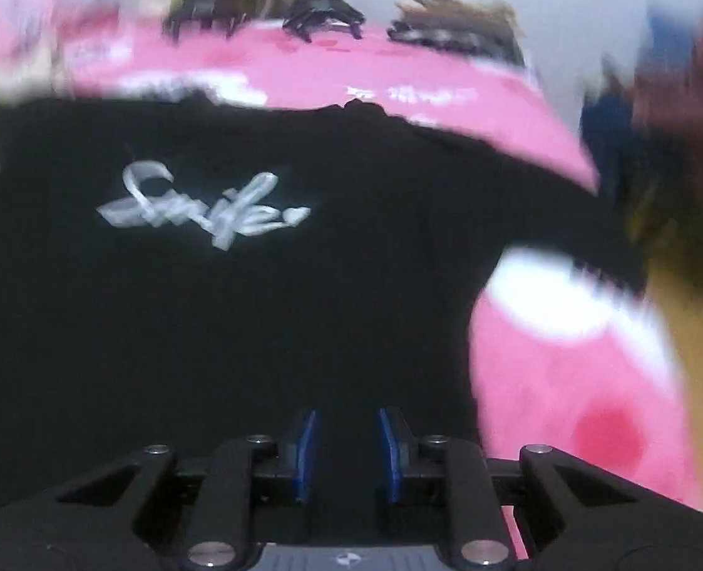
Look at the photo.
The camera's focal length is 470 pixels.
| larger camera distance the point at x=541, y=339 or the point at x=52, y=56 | point at x=52, y=56 |
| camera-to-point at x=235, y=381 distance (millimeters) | 237 |
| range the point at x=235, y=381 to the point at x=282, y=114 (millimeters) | 361 |
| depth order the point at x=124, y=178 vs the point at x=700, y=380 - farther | point at x=700, y=380 |
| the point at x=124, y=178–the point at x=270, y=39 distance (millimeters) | 605 |
